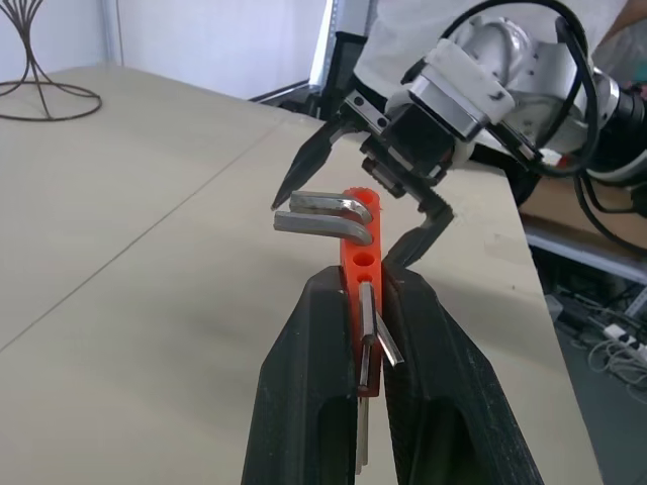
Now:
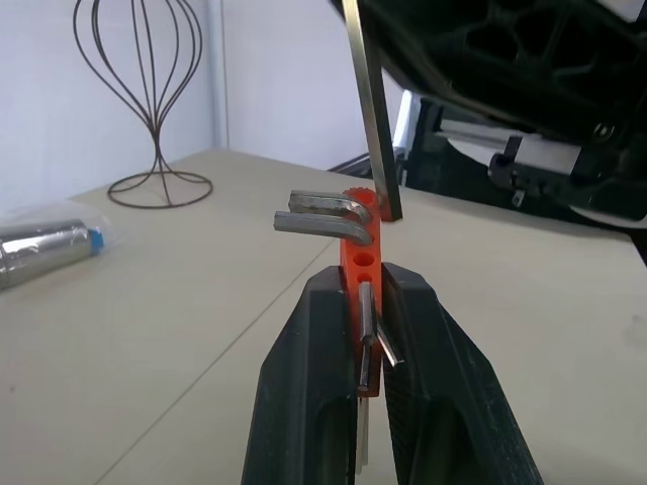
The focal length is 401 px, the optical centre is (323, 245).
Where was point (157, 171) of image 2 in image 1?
[31, 80]
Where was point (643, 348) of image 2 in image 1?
[498, 260]
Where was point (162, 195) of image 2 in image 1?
[38, 107]
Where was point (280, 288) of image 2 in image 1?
[173, 205]
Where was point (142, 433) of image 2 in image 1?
[13, 341]
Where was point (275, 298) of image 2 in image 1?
[167, 215]
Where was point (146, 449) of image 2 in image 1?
[17, 354]
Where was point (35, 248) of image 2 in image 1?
out of view
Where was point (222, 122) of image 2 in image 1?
[116, 34]
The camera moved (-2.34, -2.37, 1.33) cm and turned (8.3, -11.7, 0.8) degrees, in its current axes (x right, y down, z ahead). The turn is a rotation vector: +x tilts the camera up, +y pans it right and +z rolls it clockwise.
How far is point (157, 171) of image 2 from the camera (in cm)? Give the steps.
In image 1: (31, 80)
Lens distortion: small
With the camera's turn undone = (31, 80) rotated by (-8.3, 11.7, -0.8) degrees = (149, 162)
Parallax in y = 162 − 171 = -9 px, too small to triangulate
Estimated depth ≈ 70.4 cm
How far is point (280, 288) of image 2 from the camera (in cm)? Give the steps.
In image 1: (173, 205)
Lens distortion: small
With the camera's turn undone = (173, 205) rotated by (-8.3, 11.7, -0.8) degrees = (261, 265)
Parallax in y = 265 − 288 = -23 px
Pixels from centre = 265 − 245 = 20 px
Depth = (focal length × move down − pixels from centre × move ahead) ÷ parallax = (401 × (-2.37) − 20 × 1.33) ÷ (-23) = (-950.37 − 26.6) ÷ (-23) = -976.97 ÷ (-23) = 42.5 cm
